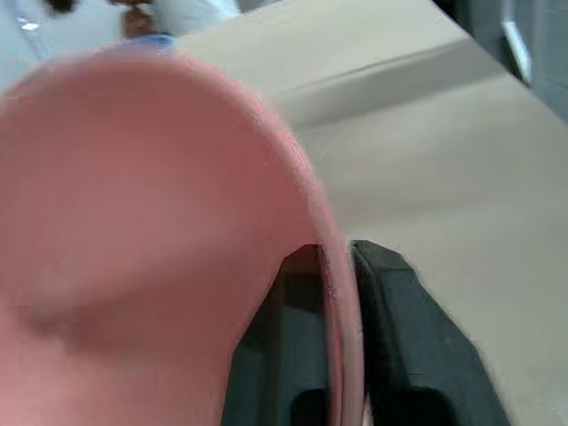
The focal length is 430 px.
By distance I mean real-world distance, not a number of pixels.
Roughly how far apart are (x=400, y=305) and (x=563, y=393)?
4.18 inches

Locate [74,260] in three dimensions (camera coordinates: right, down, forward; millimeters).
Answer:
(-65, 15, 134)

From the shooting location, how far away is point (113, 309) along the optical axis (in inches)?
5.16

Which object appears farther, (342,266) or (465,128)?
(465,128)

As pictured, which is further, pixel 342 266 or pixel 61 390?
pixel 61 390

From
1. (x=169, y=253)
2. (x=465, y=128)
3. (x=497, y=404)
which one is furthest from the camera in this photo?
(x=465, y=128)

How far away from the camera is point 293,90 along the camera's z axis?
1.252 feet

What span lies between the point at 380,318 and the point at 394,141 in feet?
0.72

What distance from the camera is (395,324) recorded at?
0.06 m

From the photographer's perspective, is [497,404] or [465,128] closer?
[497,404]

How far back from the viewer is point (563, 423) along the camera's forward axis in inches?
4.96

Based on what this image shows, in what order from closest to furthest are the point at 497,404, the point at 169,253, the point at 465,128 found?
1. the point at 497,404
2. the point at 169,253
3. the point at 465,128

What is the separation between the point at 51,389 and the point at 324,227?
0.11 meters

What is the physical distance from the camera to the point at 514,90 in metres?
0.27

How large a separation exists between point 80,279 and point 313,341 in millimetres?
99

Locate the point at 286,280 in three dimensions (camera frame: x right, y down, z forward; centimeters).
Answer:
(0.0, 1.1, 7.1)

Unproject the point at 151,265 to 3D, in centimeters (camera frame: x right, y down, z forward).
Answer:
(-3.8, 1.5, 12.4)

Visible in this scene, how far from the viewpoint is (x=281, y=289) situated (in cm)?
6.9

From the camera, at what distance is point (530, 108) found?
9.81 inches

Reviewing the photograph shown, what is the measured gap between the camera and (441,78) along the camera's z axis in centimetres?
31.2

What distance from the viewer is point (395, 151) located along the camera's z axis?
262 mm

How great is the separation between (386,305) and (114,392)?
9.9 cm
